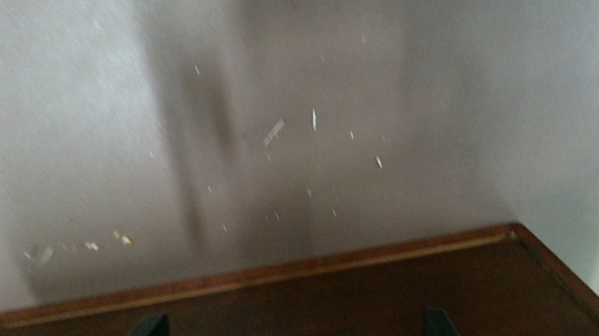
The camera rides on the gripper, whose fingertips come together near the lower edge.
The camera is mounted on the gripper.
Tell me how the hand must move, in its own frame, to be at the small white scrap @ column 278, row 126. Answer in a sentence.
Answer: The move is 1.5 cm left, 7.7 cm up and 7.4 cm forward.
